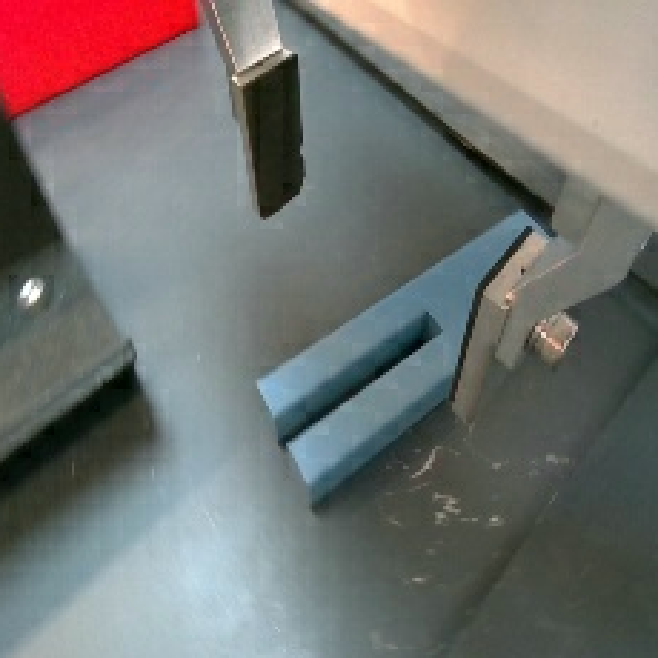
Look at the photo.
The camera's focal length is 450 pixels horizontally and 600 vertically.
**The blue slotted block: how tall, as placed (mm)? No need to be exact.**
15 mm

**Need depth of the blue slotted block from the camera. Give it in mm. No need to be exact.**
187 mm

